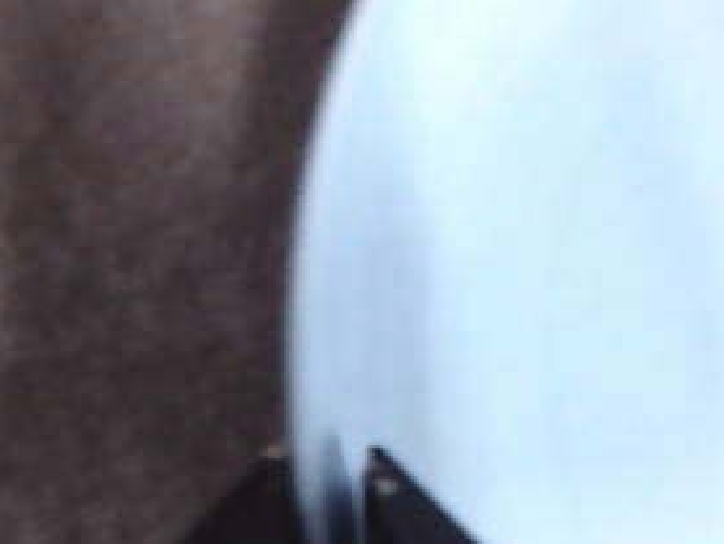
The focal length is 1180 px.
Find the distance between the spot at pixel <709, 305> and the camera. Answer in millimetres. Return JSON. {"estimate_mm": 163}
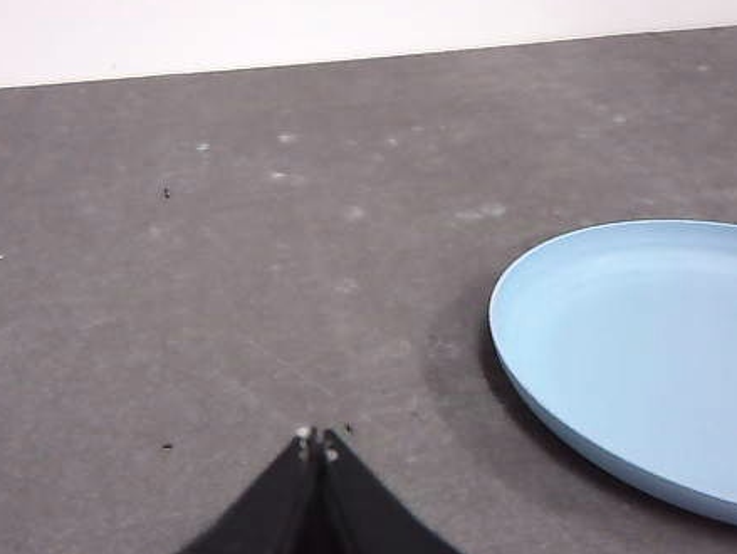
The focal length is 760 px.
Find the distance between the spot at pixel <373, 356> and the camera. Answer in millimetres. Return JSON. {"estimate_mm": 350}
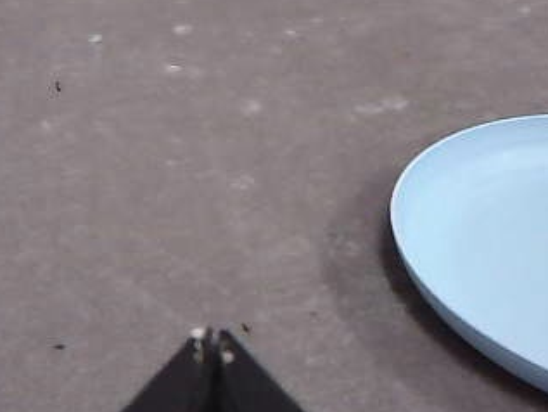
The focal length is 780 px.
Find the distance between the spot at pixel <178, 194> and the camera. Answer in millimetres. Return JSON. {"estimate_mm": 391}
